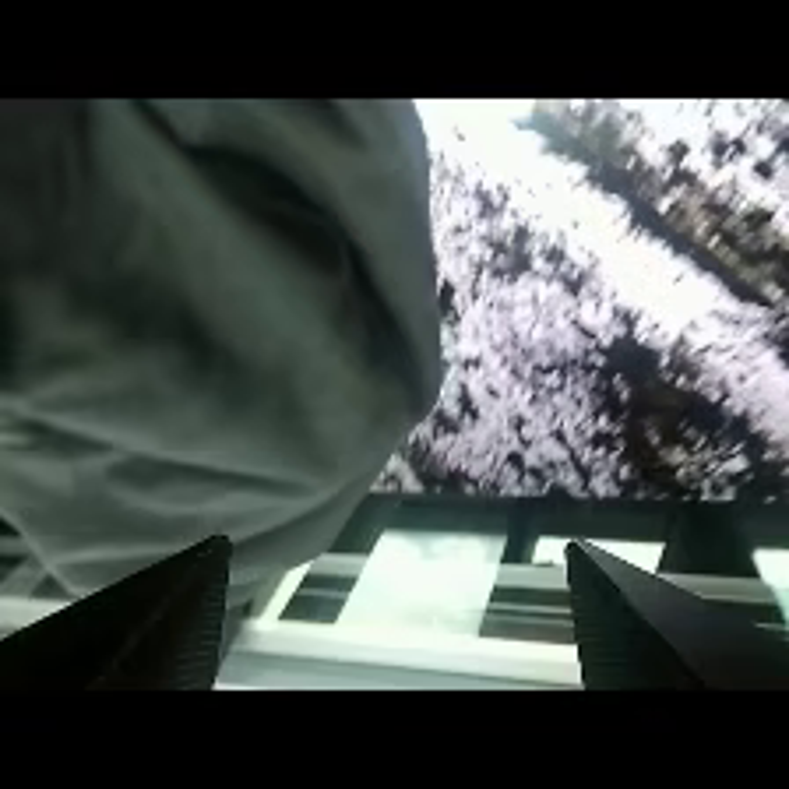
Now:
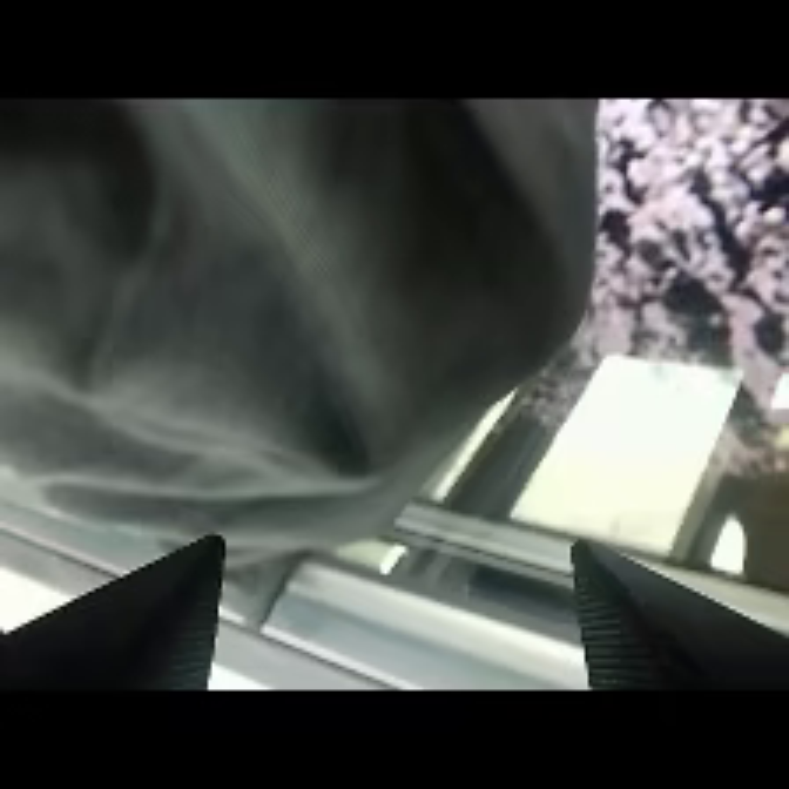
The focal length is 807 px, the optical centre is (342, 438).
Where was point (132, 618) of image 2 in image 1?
on the gripper
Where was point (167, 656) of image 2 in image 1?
on the gripper
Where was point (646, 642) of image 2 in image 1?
on the gripper
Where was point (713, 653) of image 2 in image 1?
on the gripper
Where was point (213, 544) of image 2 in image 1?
on the gripper
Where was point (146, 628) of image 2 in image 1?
on the gripper
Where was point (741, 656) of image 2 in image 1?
on the gripper
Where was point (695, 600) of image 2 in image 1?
on the gripper
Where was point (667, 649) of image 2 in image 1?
on the gripper
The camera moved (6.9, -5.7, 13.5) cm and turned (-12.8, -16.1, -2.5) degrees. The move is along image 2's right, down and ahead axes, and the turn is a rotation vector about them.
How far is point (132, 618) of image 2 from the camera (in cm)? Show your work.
In image 1: it moves with the camera, so can't triangulate
Depth ≈ 12.8 cm
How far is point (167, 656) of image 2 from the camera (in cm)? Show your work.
In image 1: it moves with the camera, so can't triangulate
Depth ≈ 14.3 cm
